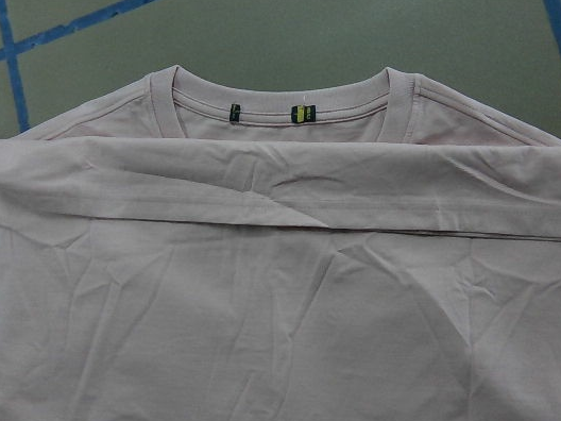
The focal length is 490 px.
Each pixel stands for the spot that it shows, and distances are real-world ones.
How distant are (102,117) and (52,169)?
57 millimetres

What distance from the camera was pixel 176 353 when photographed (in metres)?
0.36

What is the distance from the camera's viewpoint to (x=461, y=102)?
0.31 meters

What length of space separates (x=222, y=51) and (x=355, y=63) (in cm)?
9.8

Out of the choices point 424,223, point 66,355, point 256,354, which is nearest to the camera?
point 424,223

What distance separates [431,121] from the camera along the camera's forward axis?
31.9 centimetres

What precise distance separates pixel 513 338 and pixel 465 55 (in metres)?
0.18

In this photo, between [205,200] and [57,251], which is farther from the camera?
[57,251]

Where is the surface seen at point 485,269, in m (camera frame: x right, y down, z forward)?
(0.130, 0.037, 0.307)

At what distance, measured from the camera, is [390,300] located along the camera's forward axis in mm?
321

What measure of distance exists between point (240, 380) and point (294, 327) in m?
0.05

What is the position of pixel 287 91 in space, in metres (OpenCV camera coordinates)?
(0.005, -0.084, 0.344)

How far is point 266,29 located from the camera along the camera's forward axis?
0.35m

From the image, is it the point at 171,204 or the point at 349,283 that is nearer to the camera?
the point at 349,283

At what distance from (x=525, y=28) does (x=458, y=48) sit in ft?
0.14

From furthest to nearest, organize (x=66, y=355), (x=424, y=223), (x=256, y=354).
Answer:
(x=66, y=355) > (x=256, y=354) > (x=424, y=223)

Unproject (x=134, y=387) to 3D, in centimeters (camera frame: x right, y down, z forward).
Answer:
(-10.5, 12.8, 36.4)

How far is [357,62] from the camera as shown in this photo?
332mm

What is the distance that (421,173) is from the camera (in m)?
0.32

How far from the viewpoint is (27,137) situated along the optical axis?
0.39m

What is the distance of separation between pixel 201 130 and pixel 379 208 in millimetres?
141

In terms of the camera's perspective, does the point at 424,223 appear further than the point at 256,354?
No

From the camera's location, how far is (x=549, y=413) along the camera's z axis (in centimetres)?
29.2
